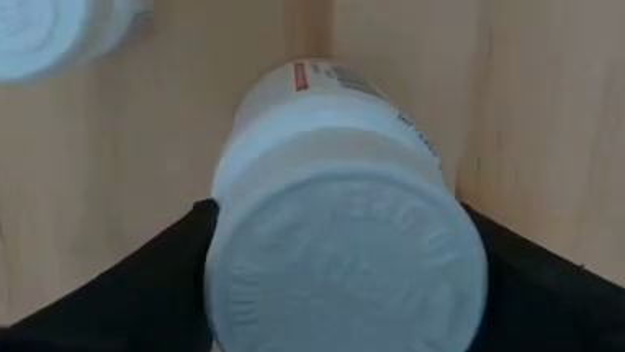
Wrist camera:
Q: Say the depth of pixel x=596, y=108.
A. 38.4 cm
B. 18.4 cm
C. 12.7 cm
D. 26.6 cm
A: B
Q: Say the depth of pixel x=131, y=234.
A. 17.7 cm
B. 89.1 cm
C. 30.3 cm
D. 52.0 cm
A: A
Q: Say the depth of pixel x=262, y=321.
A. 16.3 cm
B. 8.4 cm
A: B
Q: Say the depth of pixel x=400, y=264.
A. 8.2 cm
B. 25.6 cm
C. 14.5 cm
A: A
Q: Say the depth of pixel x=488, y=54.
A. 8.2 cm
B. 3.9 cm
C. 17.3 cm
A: C
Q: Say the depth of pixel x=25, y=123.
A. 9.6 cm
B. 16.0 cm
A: B
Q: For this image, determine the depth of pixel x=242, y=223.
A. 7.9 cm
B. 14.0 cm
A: A
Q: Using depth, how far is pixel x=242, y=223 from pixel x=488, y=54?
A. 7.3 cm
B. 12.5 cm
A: B
